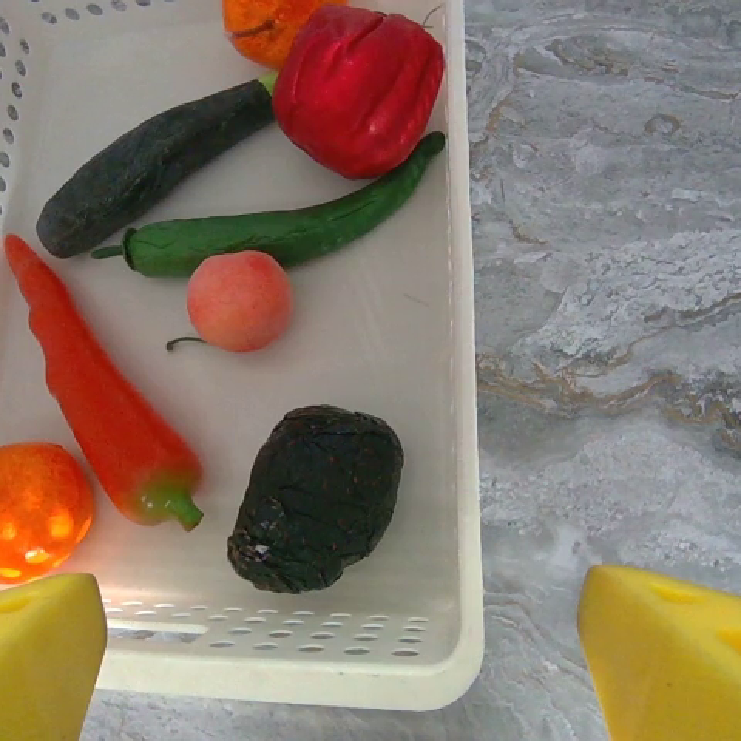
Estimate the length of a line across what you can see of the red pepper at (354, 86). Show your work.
True size ≈ 6.3 cm
Opposite edges: (289, 54), (426, 122)
Apparent size = √((426 - 289)² + (122 - 54)²) = 153 px
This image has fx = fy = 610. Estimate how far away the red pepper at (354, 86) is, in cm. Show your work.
Depth = focal length · true size / apparent size = 610 · 6.3 / 153 = 25.1 cm
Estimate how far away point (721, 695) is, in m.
0.062
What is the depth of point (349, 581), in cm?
25.1
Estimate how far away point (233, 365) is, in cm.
28.9
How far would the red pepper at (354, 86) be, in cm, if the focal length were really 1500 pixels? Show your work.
Depth = focal length · true size / apparent size = 1500 · 6.3 / 153 = 61.8 cm
